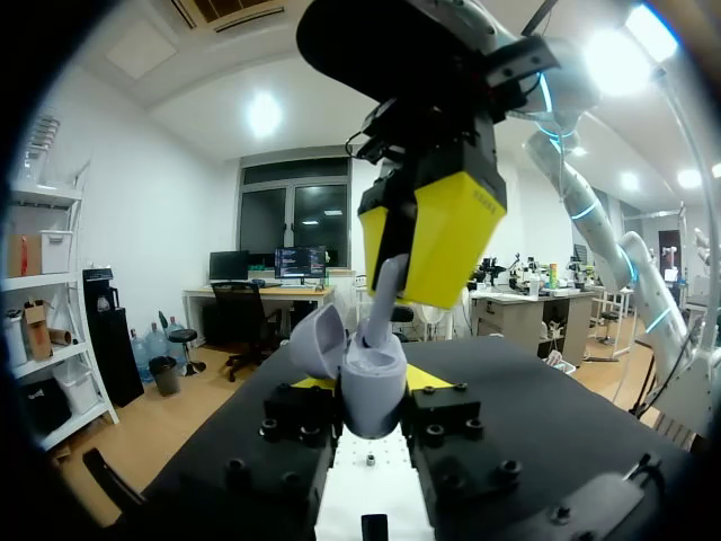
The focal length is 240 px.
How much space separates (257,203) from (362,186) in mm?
1482

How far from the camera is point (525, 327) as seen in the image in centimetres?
135.3

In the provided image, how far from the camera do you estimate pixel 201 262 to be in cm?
237.6

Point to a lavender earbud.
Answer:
(388, 296)

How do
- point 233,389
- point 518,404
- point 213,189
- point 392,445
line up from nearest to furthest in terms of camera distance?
point 392,445 < point 518,404 < point 233,389 < point 213,189

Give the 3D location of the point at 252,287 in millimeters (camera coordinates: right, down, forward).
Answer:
(-894, 93, 1634)

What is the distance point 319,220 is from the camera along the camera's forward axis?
2.950 meters

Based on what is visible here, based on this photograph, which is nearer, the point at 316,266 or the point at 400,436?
the point at 400,436

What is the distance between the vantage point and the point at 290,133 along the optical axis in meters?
2.254

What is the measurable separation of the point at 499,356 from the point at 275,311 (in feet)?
5.961

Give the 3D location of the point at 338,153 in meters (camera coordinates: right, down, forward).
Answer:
(-0.430, -1.600, 2.806)

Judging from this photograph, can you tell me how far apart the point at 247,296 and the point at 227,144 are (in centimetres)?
201.5

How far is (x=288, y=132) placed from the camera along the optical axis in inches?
87.64

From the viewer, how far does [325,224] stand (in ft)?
9.685

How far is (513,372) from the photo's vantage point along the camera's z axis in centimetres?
41.7

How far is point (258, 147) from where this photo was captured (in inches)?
95.83

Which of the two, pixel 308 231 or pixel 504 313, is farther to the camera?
pixel 308 231

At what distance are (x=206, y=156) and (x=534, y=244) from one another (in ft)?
15.024
